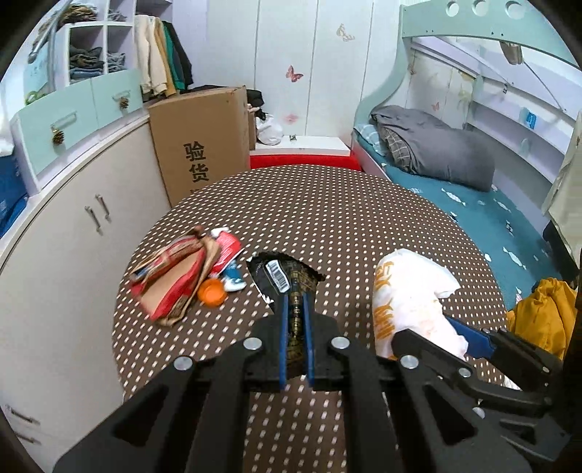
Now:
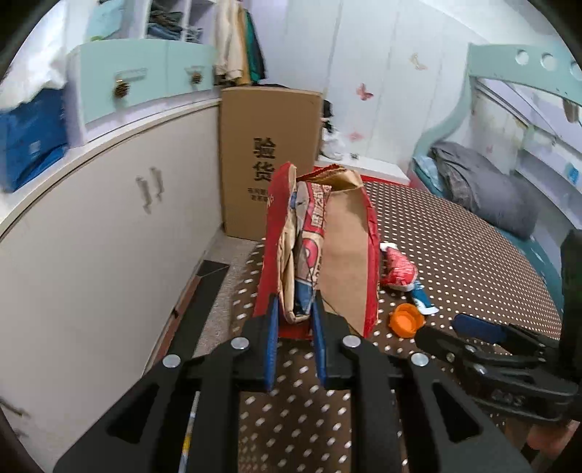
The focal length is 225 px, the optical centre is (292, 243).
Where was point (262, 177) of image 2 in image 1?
[198, 177]
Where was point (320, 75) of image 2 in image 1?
[248, 66]
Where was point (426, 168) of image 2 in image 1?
[367, 135]
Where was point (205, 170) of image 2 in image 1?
[147, 183]
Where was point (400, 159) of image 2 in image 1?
[341, 131]
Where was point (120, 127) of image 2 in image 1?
[65, 167]
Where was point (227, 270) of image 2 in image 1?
hidden
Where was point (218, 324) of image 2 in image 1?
hidden
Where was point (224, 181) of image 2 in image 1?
[168, 188]
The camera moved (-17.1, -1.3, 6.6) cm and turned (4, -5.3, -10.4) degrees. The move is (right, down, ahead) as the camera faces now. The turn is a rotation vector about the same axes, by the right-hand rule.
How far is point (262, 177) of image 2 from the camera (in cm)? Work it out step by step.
In image 1: (198, 177)
Lens distortion: too large to triangulate
Estimated depth ≈ 104.9 cm
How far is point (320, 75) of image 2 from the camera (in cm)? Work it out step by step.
In image 1: (248, 66)
Lens distortion: too large to triangulate
Estimated depth ≈ 123.4 cm
